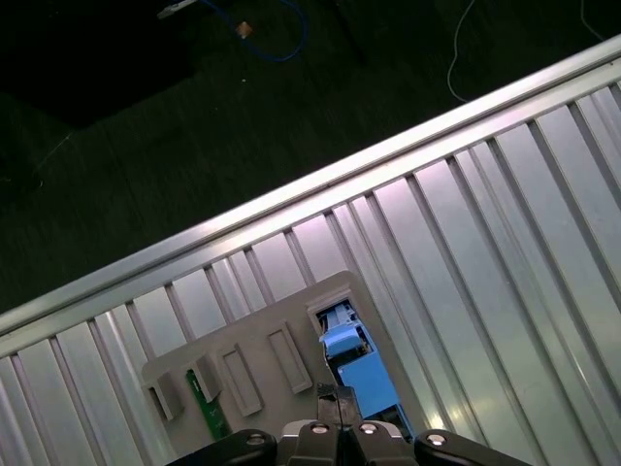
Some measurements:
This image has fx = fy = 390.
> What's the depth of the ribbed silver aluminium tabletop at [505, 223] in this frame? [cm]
Its depth is about 33.8 cm.
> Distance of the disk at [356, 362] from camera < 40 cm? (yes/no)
yes
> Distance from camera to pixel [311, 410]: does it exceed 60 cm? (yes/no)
no
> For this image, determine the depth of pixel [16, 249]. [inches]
Its depth is about 46.5 in.
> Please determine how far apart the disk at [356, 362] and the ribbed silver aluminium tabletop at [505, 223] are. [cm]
~22.7 cm
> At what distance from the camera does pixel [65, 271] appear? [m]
The depth is 1.166 m.
